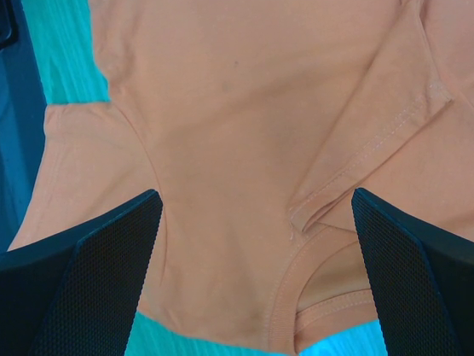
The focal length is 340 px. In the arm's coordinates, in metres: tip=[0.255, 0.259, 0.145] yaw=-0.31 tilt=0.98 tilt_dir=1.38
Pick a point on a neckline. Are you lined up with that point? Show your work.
Neckline: pixel (333, 292)
Going straight down, the gripper lands at: (289, 192)
Gap right in the picture ~ 0.032 m
Gap up in the picture ~ -0.077 m
Picture right, in the arm's axes = (cos(yaw), sin(yaw)) = (cos(-0.31), sin(-0.31)) = (0.952, -0.305)
Picture up, in the arm's axes = (-sin(yaw), cos(yaw)) = (0.305, 0.952)
Move = gap right * picture right + gap up * picture up = 0.032 * (0.952, -0.305) + (-0.077) * (0.305, 0.952) = (0.007, -0.083) m
New position = tip + move = (0.255, 0.259) + (0.007, -0.083) = (0.262, 0.176) m
Length of the move = sqrt(0.007**2 + (-0.083)**2) = 0.083 m
Lined up (within 0.02 m)? 0.083 >= 0.02, so no
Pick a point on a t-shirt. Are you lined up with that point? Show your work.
T-shirt: pixel (248, 74)
Going straight down, the gripper lands at: (289, 192)
Gap right in the picture ~ -0.033 m
Gap up in the picture ~ 0.100 m
Picture right, in the arm's axes = (cos(yaw), sin(yaw)) = (cos(-0.31), sin(-0.31)) = (0.952, -0.305)
Picture up, in the arm's axes = (-sin(yaw), cos(yaw)) = (0.305, 0.952)
Move = gap right * picture right + gap up * picture up = -0.033 * (0.952, -0.305) + 0.100 * (0.305, 0.952) = (-0.001, 0.105) m
New position = tip + move = (0.255, 0.259) + (-0.001, 0.105) = (0.254, 0.364) m
Length of the move = sqrt((-0.001)**2 + 0.105**2) = 0.105 m
Lined up (within 0.02 m)? 0.105 >= 0.02, so no
